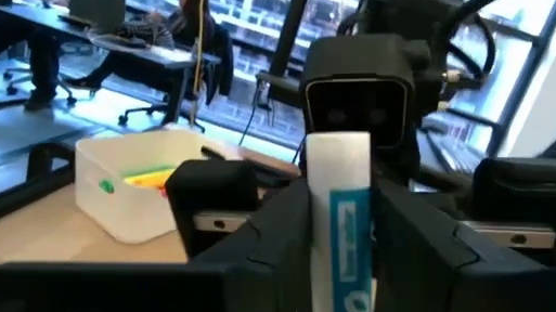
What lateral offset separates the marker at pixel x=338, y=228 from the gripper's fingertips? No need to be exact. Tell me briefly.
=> 2 mm to the left, roughly.
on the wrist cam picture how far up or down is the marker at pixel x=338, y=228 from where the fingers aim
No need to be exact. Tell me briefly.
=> 3 mm down in the tool frame.
